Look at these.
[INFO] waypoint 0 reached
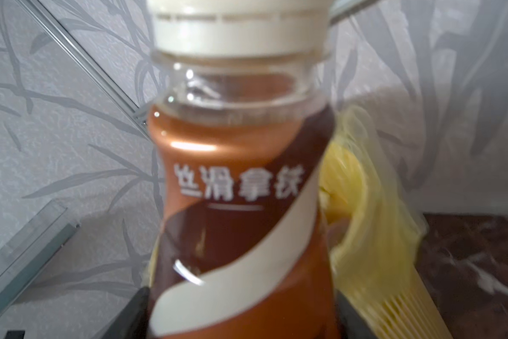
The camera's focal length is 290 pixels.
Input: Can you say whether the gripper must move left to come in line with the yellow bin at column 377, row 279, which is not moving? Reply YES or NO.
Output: NO
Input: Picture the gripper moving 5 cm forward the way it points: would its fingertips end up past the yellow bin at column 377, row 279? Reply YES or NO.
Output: NO
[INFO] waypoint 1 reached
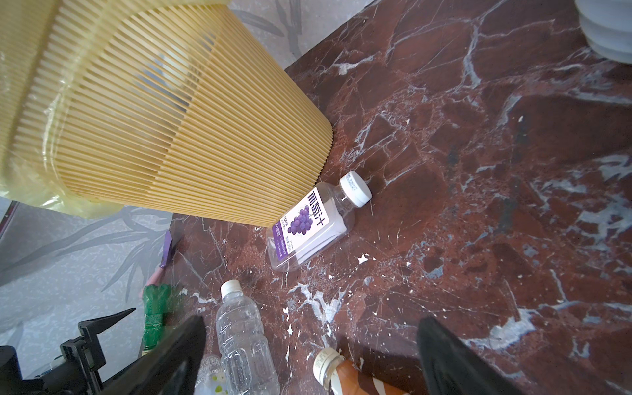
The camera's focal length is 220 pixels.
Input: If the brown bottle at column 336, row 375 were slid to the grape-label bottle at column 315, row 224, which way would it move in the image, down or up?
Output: up
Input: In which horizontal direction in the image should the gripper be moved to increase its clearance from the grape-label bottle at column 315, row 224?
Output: left
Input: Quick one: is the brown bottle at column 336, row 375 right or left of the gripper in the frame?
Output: right
